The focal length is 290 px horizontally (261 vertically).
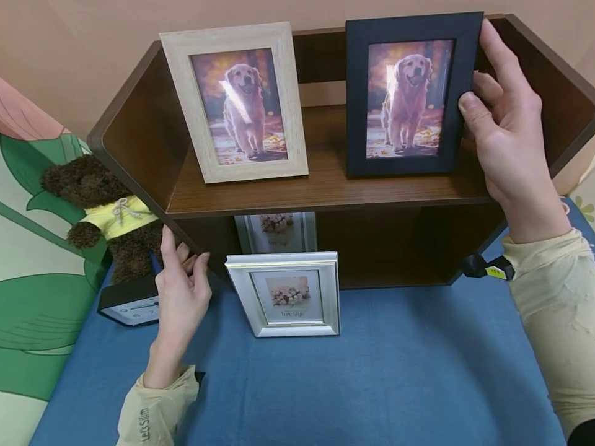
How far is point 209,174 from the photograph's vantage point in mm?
333

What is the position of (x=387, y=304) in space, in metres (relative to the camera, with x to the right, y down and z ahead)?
(0.168, 0.168, 0.537)

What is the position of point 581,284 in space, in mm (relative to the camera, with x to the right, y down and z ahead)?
(250, 60, 239)

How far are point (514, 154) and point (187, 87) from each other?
11.97 inches

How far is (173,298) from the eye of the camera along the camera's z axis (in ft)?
1.238

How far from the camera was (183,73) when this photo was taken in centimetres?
28.5

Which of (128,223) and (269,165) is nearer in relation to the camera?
(269,165)

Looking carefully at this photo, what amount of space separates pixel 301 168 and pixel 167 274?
21.9 centimetres

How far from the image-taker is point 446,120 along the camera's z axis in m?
0.284

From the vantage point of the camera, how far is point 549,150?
24.1cm

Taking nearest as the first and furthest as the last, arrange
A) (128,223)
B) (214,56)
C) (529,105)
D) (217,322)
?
(529,105) → (214,56) → (217,322) → (128,223)

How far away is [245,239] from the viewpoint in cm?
56.2

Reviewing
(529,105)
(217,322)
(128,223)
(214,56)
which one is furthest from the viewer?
(128,223)

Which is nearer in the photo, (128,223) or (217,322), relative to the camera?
(217,322)

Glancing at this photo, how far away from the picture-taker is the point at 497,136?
0.784 ft

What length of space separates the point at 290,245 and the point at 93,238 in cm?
36.6

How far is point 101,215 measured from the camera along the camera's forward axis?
596mm

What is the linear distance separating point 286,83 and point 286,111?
27mm

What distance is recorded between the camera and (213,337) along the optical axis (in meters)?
0.542

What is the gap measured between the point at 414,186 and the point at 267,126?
174mm

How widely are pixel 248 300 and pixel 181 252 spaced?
12.6 centimetres

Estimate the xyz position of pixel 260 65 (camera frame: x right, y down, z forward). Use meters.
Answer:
(-0.035, -0.167, 0.285)

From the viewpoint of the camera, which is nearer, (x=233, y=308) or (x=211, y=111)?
(x=211, y=111)
